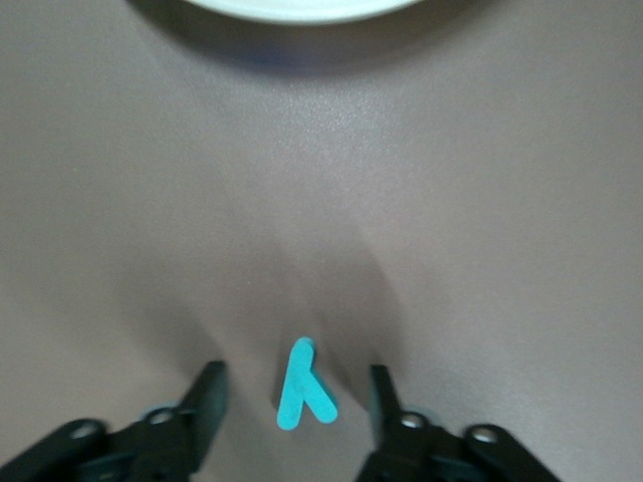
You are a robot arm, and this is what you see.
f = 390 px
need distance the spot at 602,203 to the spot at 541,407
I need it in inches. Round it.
Approximately 3 in.
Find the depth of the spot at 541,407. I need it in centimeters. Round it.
I'd estimate 15 cm.
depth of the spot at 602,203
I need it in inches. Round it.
Somewhere near 6 in.
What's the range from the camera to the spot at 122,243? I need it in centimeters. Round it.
Its depth is about 16 cm.
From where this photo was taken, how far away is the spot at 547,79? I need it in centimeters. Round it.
It's roughly 15 cm from the lens.
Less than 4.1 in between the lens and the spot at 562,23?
no
